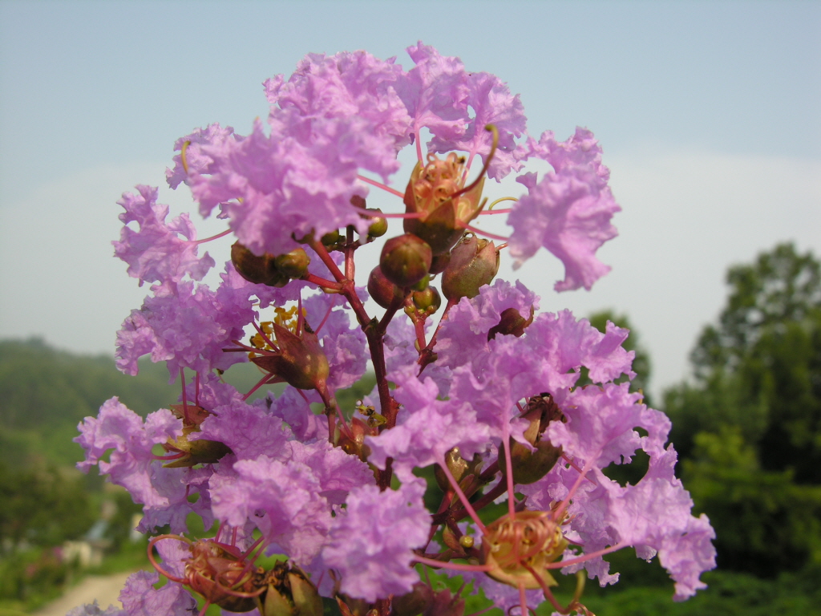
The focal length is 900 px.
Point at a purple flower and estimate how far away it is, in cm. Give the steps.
Position in the image: (567, 211)
Edge pixels: (561, 289), (578, 129)
Apparent span = sqrt((578 - 561)**2 + (289 - 129)**2) = 161 px
Physical span ~ 1.4 cm
Depth = focal length * physical span / apparent span = 900 * 1.4 / 161 = 7.8 cm
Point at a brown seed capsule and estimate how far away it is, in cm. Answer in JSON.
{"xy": [441, 202], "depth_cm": 8.7}
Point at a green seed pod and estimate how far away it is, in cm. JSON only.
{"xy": [470, 268], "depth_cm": 9.8}
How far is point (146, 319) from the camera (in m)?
0.098
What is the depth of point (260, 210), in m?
0.079
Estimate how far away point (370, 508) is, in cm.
7.7
